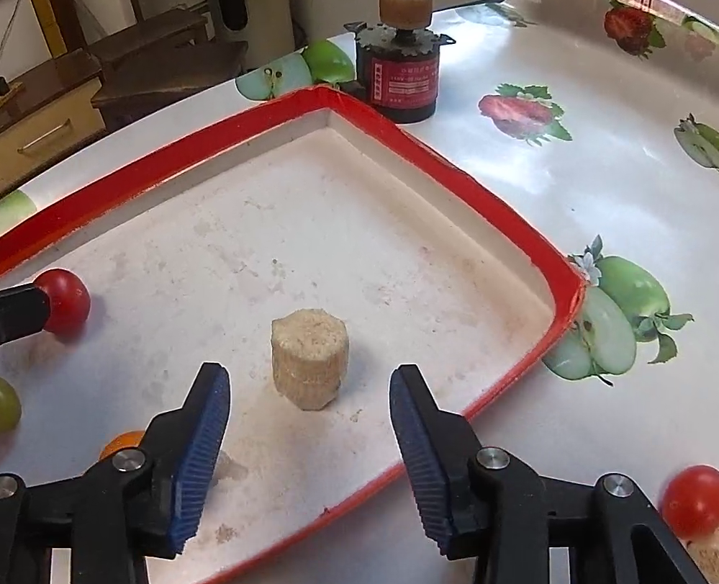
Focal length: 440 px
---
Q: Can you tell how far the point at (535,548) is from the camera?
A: about 0.058 m
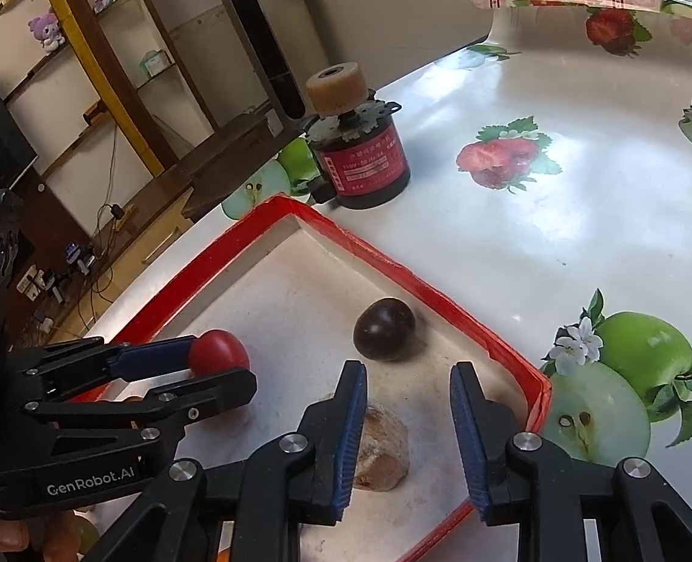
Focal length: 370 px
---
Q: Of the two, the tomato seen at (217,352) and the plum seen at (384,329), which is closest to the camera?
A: the plum
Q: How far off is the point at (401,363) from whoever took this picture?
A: about 0.163 m
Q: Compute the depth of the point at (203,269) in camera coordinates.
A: about 0.233 m
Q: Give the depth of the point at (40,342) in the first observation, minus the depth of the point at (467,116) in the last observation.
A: -0.094 m
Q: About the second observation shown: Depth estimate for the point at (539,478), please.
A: about 0.060 m
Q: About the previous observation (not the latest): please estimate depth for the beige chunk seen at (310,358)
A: about 0.147 m
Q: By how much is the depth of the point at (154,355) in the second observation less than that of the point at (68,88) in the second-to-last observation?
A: 1.042 m
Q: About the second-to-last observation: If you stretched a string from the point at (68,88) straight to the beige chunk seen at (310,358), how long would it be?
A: about 1.673 m
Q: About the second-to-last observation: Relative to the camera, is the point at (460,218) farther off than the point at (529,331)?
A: yes
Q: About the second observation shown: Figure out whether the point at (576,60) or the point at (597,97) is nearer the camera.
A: the point at (597,97)
